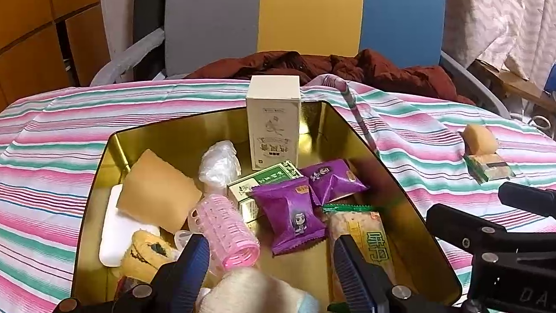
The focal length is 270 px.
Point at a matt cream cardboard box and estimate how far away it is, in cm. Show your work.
Location: (275, 125)
Endpoints: (248, 123), (299, 121)
Size in the image = √((299 - 248)² + (123 - 121)²) = 51 px
Physical size ≈ 5.0 cm
Depth = focal length · physical size / size in the image = 270 · 5.0 / 51 = 26.5 cm
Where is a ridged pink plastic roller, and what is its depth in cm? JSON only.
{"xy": [224, 231], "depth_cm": 19.9}
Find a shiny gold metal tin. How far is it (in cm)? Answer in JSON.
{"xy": [359, 145], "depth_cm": 26.8}
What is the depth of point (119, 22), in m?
1.107
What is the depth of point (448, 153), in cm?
35.6
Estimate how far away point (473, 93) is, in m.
0.689
